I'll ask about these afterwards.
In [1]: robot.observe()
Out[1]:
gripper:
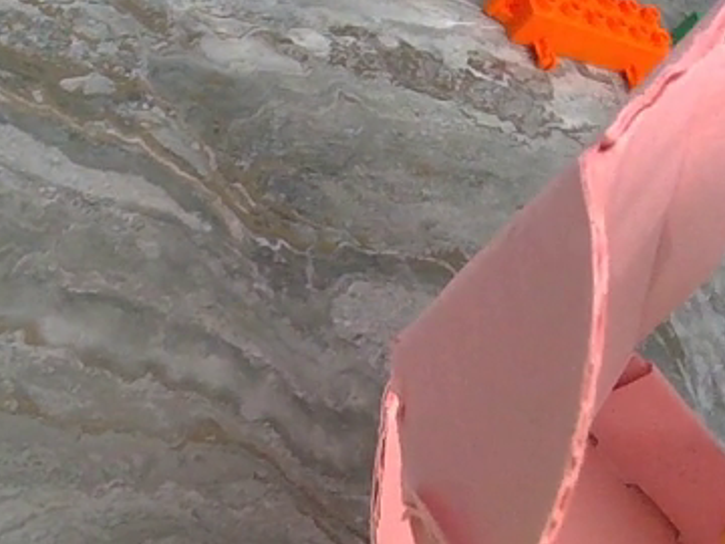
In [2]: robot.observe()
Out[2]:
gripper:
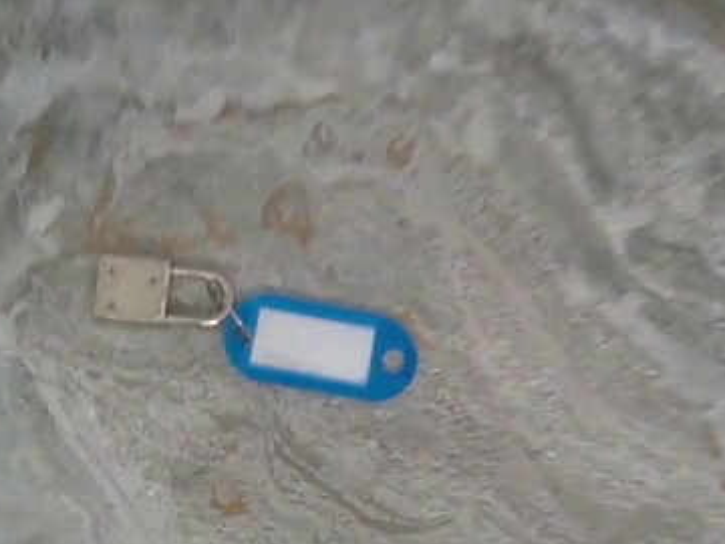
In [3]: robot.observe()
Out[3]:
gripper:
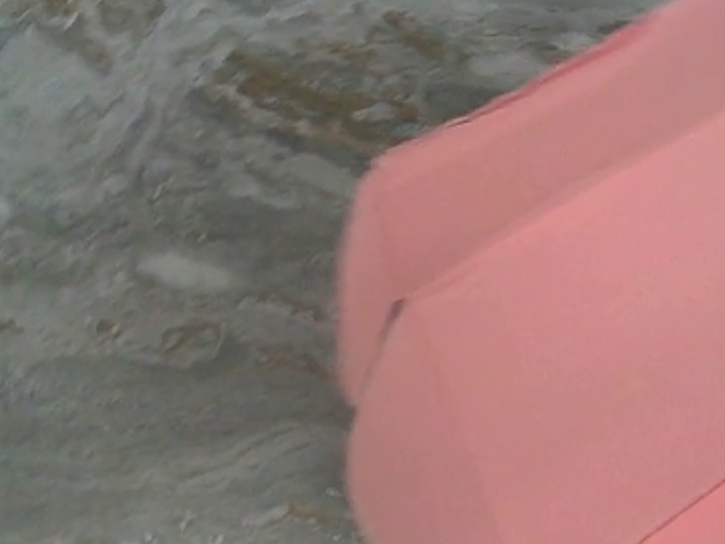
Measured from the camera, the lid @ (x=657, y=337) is 7.9 in away.
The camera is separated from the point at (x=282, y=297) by 11.1 in.
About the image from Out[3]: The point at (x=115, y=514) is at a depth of 9.7 in.
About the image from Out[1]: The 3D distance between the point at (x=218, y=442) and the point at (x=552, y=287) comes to 6.1 in.
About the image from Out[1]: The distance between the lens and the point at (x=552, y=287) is 2.8 in.
